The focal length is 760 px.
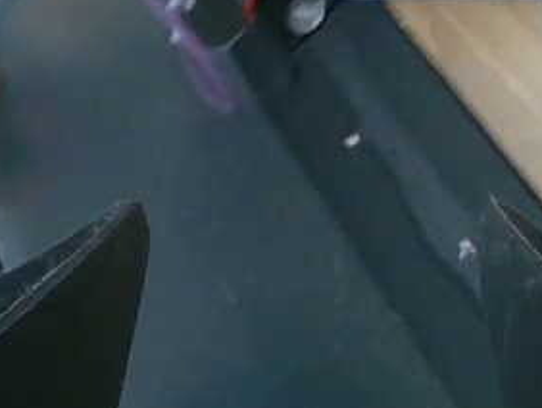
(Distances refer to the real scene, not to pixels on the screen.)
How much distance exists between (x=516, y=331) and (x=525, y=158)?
1.127 ft

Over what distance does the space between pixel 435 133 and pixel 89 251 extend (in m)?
0.38

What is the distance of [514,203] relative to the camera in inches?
17.40

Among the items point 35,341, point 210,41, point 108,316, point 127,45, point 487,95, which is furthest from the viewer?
point 127,45

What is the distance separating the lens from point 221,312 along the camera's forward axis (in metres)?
0.61

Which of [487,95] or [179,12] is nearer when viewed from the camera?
[487,95]

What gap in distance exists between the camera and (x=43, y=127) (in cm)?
77.7

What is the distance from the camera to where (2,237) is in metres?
0.84

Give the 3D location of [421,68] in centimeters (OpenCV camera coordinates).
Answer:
(9.8, -8.8, 47.9)

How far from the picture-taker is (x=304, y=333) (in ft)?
1.82

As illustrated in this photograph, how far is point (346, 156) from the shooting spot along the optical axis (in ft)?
1.71

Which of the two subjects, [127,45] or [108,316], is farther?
[127,45]

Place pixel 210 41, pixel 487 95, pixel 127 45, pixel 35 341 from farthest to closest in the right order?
pixel 127 45, pixel 210 41, pixel 487 95, pixel 35 341

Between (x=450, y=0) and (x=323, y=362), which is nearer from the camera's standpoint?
(x=450, y=0)

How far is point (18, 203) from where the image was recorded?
2.668ft

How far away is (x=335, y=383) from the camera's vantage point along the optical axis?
0.54m

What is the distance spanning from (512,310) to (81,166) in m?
0.66

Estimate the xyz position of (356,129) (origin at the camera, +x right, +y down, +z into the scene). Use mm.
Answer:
(59, -51, 516)

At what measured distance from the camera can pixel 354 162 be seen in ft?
1.70

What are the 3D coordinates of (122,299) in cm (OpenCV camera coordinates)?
(-2.5, 1.6, 13.4)

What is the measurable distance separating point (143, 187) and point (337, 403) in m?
0.26

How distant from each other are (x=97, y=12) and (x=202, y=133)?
189 mm

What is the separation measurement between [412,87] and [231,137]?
16.9cm
